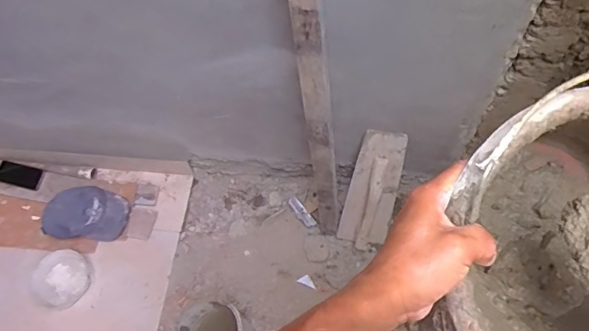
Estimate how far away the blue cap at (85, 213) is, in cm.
150.7
